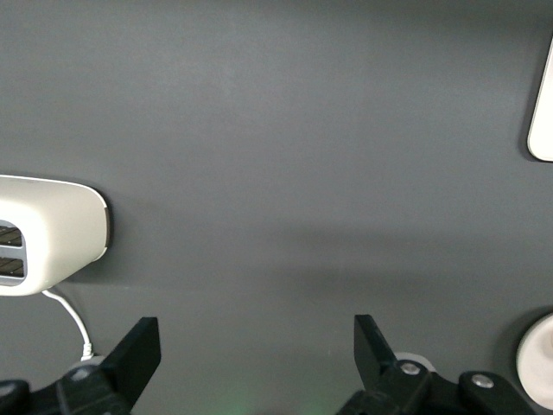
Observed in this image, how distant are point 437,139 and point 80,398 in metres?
0.57

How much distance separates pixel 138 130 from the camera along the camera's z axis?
0.54 m

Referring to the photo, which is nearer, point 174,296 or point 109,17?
point 109,17

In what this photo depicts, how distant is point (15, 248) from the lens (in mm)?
423

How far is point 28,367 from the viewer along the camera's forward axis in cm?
64.4

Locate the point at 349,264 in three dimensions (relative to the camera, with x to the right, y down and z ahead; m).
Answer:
(0.124, 0.095, 0.590)

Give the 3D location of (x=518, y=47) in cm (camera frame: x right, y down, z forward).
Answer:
(36.7, -25.0, 50.9)

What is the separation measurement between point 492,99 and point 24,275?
0.72 meters

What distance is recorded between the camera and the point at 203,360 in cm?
63.6

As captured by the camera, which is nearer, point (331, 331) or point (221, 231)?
point (221, 231)

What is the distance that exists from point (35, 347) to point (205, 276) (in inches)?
14.39

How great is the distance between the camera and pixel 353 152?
21.52 inches

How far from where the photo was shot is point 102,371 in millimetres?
113

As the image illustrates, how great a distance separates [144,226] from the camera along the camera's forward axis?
0.58 metres

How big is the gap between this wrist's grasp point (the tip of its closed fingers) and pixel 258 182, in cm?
41.1

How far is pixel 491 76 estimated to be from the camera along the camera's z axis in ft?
1.70

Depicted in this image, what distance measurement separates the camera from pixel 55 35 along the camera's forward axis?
0.51 meters

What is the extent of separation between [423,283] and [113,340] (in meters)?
0.58

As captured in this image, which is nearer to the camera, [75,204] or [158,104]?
[75,204]

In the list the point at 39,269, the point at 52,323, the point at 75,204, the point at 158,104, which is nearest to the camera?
the point at 39,269

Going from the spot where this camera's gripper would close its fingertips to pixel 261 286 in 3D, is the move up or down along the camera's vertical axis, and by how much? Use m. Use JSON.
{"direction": "down", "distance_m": 0.073}

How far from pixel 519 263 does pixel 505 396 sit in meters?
0.61

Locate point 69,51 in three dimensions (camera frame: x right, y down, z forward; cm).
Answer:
(-32.7, -24.9, 51.7)

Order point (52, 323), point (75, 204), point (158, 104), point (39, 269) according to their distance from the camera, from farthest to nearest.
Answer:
point (52, 323) → point (158, 104) → point (75, 204) → point (39, 269)

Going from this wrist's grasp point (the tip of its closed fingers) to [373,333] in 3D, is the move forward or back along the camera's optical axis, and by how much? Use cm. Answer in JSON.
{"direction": "back", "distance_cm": 3.4}

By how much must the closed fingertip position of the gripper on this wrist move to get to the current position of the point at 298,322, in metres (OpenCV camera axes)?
(0.046, 0.142, 0.451)

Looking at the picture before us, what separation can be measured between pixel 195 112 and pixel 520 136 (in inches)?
20.73
